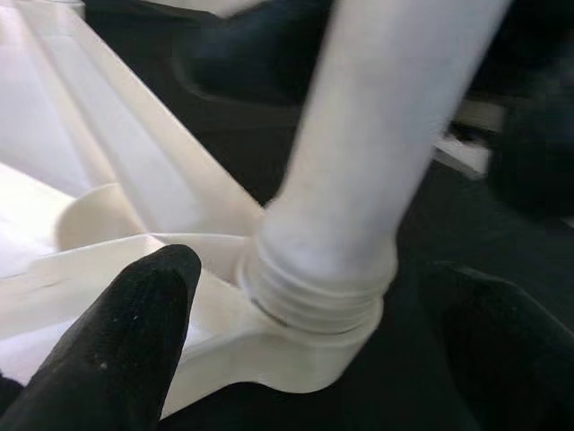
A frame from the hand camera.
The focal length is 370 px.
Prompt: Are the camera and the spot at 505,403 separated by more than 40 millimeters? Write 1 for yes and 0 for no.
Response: 1

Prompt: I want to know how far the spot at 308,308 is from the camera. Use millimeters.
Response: Roughly 123 millimeters from the viewpoint.

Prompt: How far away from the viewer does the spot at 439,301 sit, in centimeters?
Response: I'd say 8.8 centimeters.

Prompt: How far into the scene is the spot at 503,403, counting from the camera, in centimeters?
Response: It's about 6.8 centimeters away.

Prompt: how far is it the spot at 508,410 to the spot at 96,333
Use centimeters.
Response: Roughly 7.4 centimeters in a straight line.

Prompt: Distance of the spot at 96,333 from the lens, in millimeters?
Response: The camera is 62 millimeters from the spot at 96,333.

